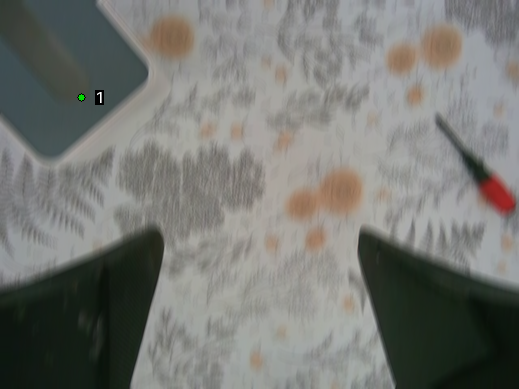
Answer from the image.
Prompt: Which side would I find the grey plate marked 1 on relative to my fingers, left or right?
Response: left

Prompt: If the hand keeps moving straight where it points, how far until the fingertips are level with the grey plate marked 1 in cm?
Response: 13.1 cm

